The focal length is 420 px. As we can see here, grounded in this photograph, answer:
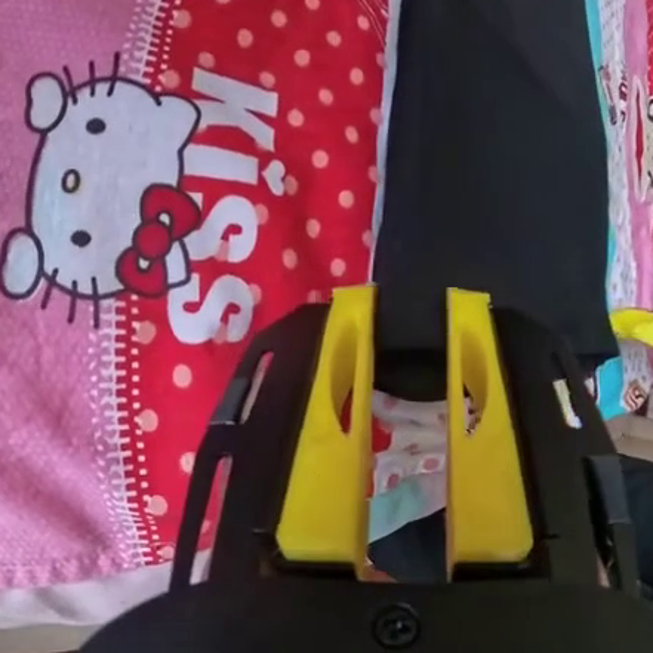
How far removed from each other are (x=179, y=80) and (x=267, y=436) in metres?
0.126

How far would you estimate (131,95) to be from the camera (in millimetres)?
125

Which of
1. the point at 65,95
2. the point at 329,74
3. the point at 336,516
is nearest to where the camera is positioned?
the point at 336,516

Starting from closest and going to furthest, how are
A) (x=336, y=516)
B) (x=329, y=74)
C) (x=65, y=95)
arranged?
(x=336, y=516) → (x=65, y=95) → (x=329, y=74)

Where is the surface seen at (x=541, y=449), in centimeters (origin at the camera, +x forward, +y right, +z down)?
(7.1, 4.0, 2.4)

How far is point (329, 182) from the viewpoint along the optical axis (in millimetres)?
168

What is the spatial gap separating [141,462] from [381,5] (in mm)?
221

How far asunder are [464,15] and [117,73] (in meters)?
0.187

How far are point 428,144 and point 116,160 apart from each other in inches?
5.32

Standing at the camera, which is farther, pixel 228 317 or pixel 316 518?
pixel 228 317

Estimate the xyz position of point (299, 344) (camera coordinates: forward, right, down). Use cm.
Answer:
(10.4, -0.7, 0.4)

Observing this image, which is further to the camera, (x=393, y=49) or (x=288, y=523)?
(x=393, y=49)

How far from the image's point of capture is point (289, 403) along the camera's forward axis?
3.53 inches

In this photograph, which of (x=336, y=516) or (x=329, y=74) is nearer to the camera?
(x=336, y=516)

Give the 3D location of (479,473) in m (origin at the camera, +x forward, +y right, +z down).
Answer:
(0.071, 0.027, 0.028)

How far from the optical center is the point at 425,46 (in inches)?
6.79

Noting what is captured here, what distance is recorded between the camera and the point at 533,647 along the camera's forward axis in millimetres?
41

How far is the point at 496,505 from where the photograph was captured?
65mm

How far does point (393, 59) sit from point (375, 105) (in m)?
0.029

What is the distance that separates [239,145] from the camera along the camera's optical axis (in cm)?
14.6

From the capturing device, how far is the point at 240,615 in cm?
5.2

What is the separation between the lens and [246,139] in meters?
0.148
